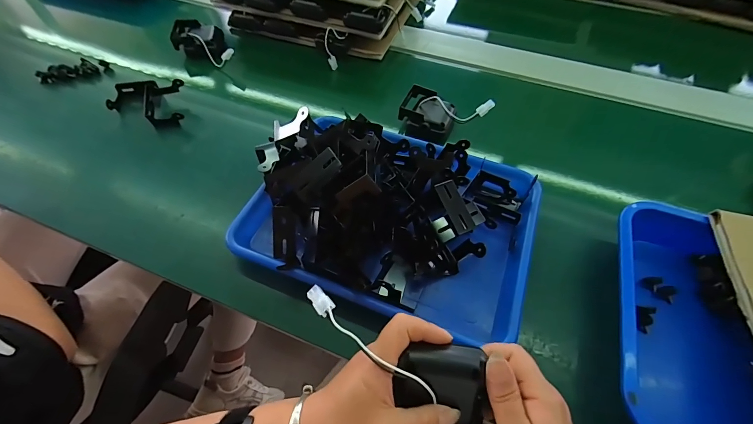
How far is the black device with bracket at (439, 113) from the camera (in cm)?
51.2
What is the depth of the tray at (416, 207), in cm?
39.7
